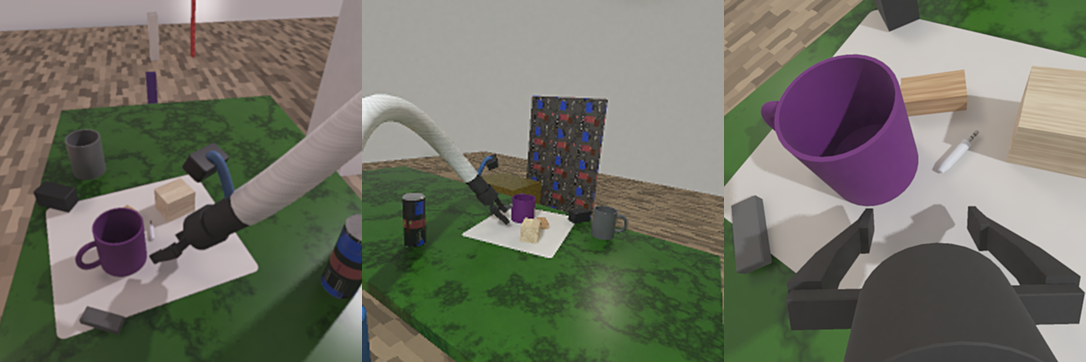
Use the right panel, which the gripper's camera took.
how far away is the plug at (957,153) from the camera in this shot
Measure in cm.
21.1 cm
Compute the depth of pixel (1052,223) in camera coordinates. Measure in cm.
18.4 cm
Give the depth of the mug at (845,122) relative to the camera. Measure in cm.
22.8 cm
